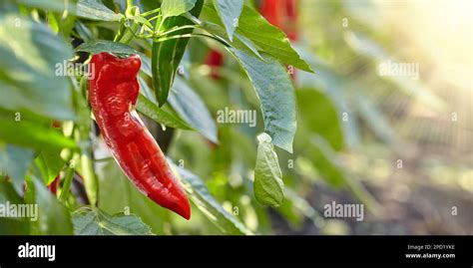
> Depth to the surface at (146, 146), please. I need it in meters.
1.154 m.
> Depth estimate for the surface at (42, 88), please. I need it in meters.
0.841 m.
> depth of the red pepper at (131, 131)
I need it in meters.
1.145 m.
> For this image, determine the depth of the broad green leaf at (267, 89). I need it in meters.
1.069 m.
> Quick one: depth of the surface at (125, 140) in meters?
1.144 m.
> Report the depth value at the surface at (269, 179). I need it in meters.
1.037 m.
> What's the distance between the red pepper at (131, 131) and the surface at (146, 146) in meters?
0.019 m.
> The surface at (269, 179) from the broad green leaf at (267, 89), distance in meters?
0.075 m.
